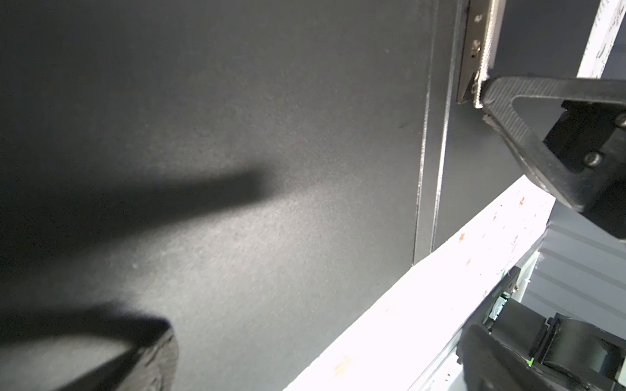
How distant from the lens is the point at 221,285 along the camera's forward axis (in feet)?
0.349

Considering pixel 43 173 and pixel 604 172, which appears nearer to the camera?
pixel 43 173

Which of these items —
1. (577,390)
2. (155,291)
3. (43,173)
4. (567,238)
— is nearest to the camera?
(43,173)

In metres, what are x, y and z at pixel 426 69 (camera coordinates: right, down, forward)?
(0.056, -0.058, 0.138)

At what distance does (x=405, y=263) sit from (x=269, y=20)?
0.167m

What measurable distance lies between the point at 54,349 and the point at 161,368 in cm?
2.7

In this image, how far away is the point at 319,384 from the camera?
0.181 meters

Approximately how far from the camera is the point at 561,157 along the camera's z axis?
0.165m

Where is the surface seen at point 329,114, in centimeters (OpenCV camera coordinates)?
(0.6, -2.9, 10.9)

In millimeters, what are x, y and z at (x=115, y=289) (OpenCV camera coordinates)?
(-55, 24, 83)

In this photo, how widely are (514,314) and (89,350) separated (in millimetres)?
509

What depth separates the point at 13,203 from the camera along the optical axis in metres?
0.063

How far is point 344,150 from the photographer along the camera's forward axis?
12.2cm

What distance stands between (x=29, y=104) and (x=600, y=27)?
54.1 centimetres

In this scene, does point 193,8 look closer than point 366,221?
Yes

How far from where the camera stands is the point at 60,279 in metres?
0.073

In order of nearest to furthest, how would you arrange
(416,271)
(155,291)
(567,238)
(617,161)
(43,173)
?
(43,173)
(155,291)
(617,161)
(416,271)
(567,238)

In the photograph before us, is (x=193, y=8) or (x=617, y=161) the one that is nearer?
(x=193, y=8)

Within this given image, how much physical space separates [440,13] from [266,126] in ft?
0.333

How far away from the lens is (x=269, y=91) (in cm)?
9.0

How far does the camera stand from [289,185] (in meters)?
0.110

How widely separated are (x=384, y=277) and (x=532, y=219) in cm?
41.6

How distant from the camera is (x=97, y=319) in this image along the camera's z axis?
0.271 feet
